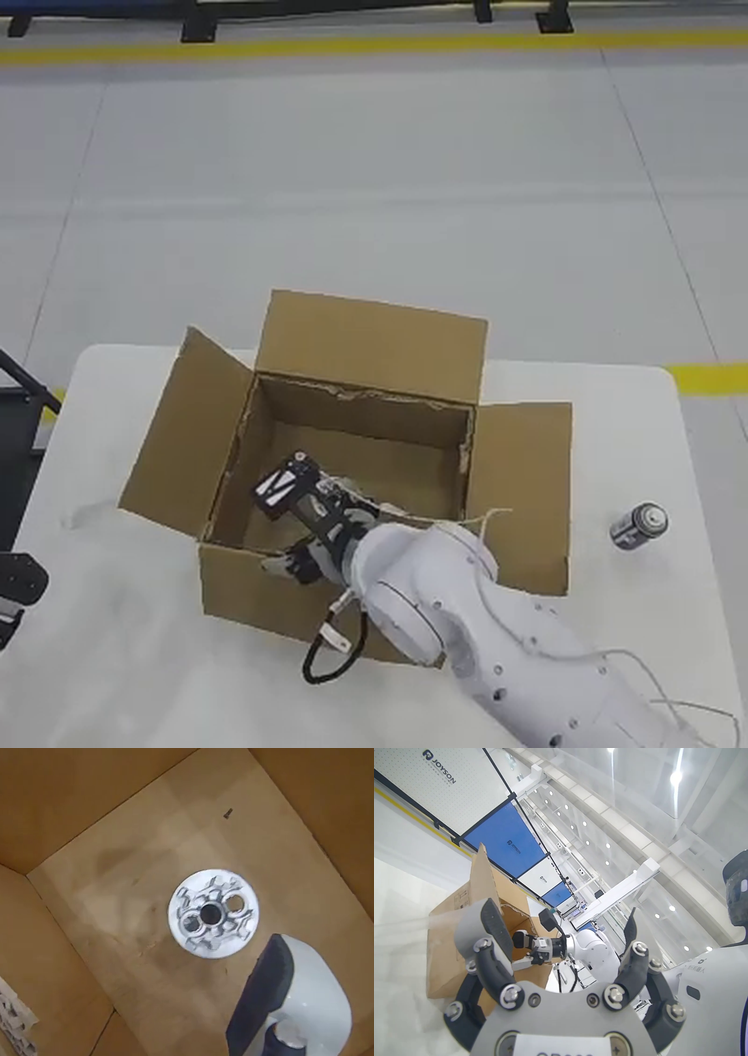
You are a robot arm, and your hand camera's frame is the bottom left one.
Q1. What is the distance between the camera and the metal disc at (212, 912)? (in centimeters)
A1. around 24.6 cm

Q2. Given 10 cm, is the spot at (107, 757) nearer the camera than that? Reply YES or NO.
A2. NO

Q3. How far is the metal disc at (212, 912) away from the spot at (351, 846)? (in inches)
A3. around 4.3 in

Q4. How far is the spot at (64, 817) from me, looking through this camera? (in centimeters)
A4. around 21.0 cm

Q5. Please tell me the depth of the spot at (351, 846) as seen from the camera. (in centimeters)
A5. around 23.9 cm

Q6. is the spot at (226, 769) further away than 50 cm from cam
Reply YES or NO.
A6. NO

